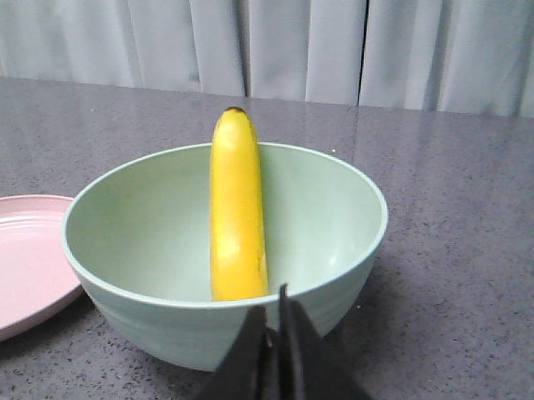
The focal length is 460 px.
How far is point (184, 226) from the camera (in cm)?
37.7
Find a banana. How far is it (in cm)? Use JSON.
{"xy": [238, 252], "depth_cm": 31.6}
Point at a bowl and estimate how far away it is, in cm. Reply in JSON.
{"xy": [136, 228], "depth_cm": 34.7}
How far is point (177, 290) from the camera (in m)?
0.344
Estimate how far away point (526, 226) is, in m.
0.443
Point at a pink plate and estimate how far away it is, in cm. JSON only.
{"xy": [23, 280], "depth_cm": 37.6}
